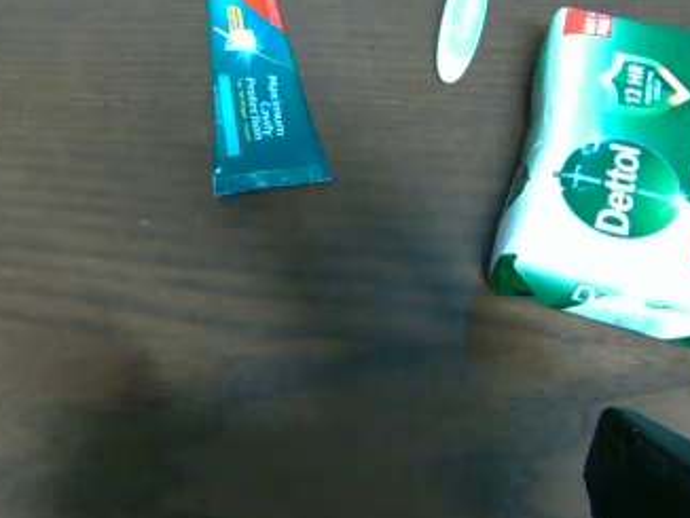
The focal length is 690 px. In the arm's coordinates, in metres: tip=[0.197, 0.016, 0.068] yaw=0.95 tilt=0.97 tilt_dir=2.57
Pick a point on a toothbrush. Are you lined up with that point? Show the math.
Toothbrush: at (466, 1)
Going straight down, the gripper lands at: (261, 507)
Error right in the image ~ 0.069 m
Error up in the image ~ 0.154 m
Image right, in the arm's axes = (cos(yaw), sin(yaw)) = (cos(0.95), sin(0.95)) = (0.582, 0.813)
Image up, in the arm's axes = (-sin(yaw), cos(yaw)) = (-0.813, 0.582)
Move = error right * image right + error up * image up = 0.069 * (0.582, 0.813) + 0.154 * (-0.813, 0.582) = (-0.085, 0.146) m
Target = tip + move = (0.197, 0.016) + (-0.085, 0.146) = (0.112, 0.162) m
Distance to move = sqrt((-0.085)**2 + 0.146**2) = 0.169 m
Lined up (within 0.02 m)? 0.169 >= 0.02, so no
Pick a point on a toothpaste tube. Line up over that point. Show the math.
Toothpaste tube: at (269, 153)
Going straight down, the gripper lands at: (261, 507)
Error right in the image ~ 0.003 m
Error up in the image ~ 0.096 m
Image right, in the arm's axes = (cos(yaw), sin(yaw)) = (cos(0.95), sin(0.95)) = (0.582, 0.813)
Image up, in the arm's axes = (-sin(yaw), cos(yaw)) = (-0.813, 0.582)
Move = error right * image right + error up * image up = 0.003 * (0.582, 0.813) + 0.096 * (-0.813, 0.582) = (-0.076, 0.058) m
Target = tip + move = (0.197, 0.016) + (-0.076, 0.058) = (0.121, 0.074) m
Distance to move = sqrt((-0.076)**2 + 0.058**2) = 0.096 m
Lined up already (within 0.02 m)? 0.096 >= 0.02, so no
